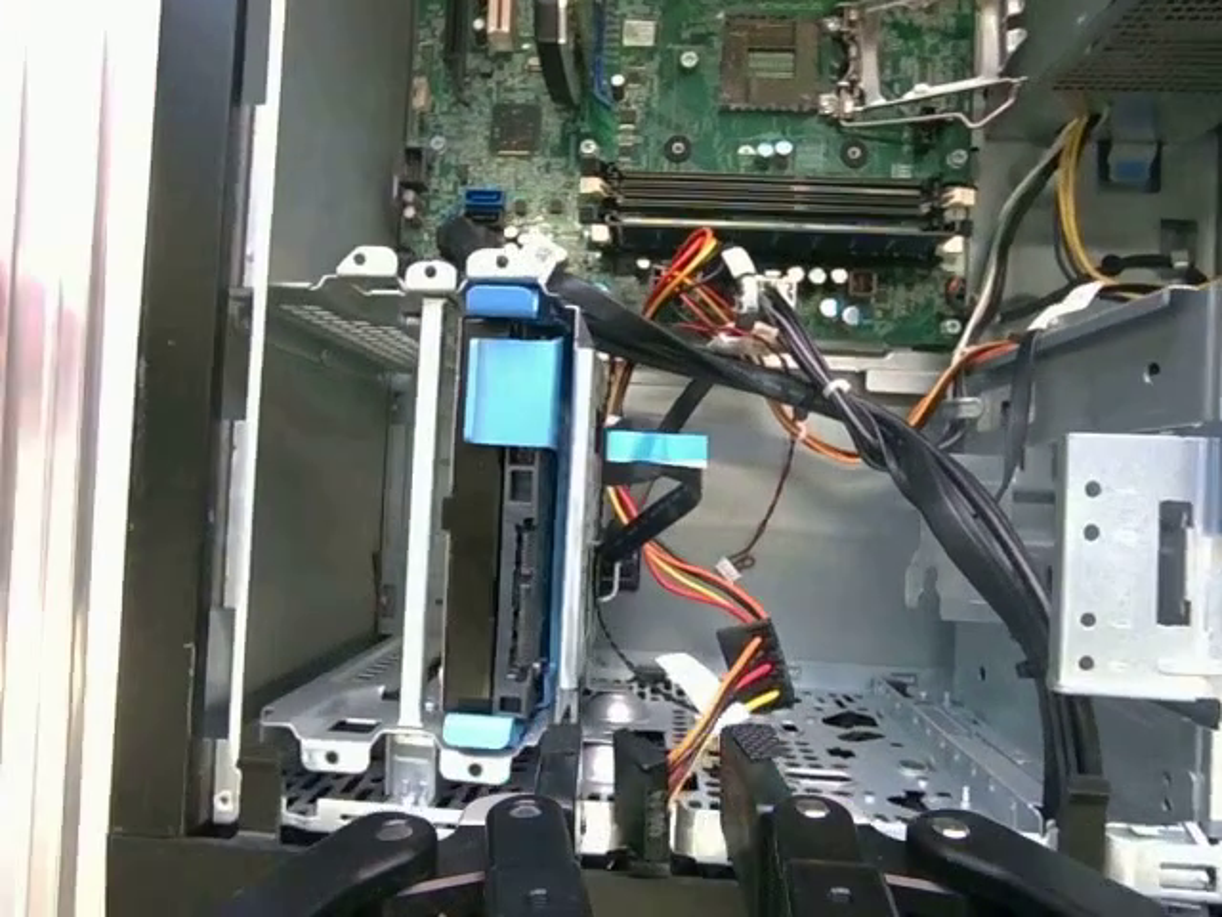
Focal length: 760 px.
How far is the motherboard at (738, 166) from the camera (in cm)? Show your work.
Physical size ≈ 23.8 cm
Edges: (409, 144), (969, 183)
Apparent size = √((969 - 409)² + (183 - 144)²) = 561 px
Depth = focal length · physical size / apparent size = 760 · 23.8 / 561 = 32.2 cm
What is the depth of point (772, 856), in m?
0.11
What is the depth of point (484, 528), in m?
0.19
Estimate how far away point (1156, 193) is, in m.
0.32
